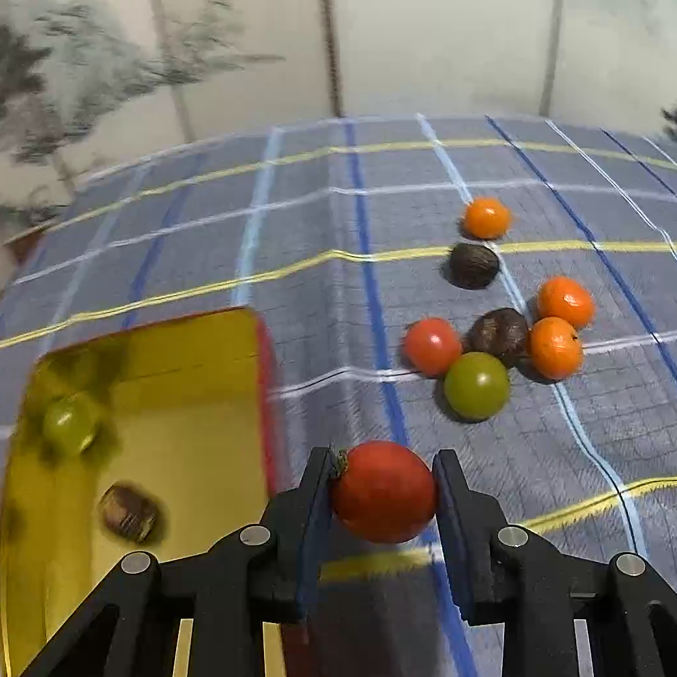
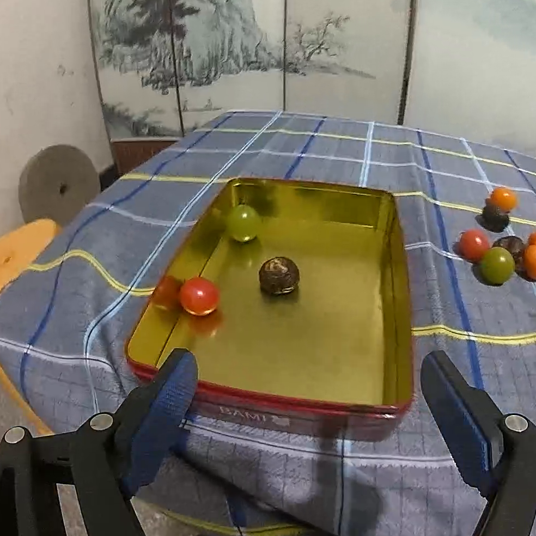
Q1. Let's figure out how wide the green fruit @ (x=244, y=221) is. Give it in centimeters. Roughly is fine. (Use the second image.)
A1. The green fruit @ (x=244, y=221) is roughly 4 cm across.

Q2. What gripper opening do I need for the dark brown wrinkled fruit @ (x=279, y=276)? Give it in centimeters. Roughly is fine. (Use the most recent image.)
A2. The dark brown wrinkled fruit @ (x=279, y=276) has a width of 4 cm.

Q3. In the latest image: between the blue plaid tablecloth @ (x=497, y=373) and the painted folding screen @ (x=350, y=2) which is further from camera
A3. Comparing how far the blue plaid tablecloth @ (x=497, y=373) and the painted folding screen @ (x=350, y=2) are from the camera, the farther is the painted folding screen.

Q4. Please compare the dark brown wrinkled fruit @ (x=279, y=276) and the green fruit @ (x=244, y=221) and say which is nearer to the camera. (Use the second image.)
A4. Weighing the dark brown wrinkled fruit @ (x=279, y=276) against the green fruit @ (x=244, y=221) for camera distance, the nearer is the dark brown wrinkled fruit.

